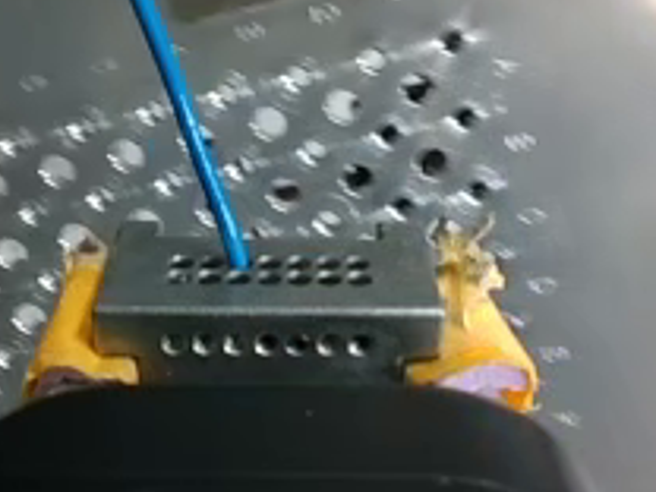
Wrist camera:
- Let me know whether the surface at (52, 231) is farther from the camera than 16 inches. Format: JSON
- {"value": false}
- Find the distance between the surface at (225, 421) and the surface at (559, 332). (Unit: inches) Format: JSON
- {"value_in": 7.5}
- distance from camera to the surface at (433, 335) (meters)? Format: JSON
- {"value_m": 0.125}
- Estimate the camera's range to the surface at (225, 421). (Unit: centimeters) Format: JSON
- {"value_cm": 8.7}
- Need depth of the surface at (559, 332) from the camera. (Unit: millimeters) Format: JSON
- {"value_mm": 264}
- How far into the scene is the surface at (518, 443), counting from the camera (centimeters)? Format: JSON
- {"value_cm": 8.8}
